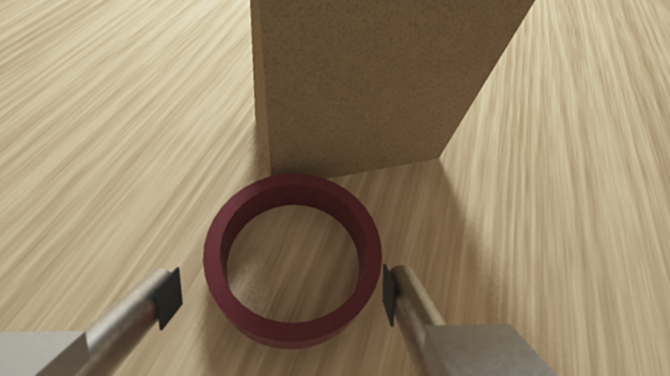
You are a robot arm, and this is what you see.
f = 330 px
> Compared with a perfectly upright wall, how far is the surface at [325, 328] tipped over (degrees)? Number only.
90
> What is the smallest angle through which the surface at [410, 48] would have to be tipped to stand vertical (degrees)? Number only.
0
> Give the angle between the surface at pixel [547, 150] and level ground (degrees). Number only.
0
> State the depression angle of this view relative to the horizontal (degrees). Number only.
56
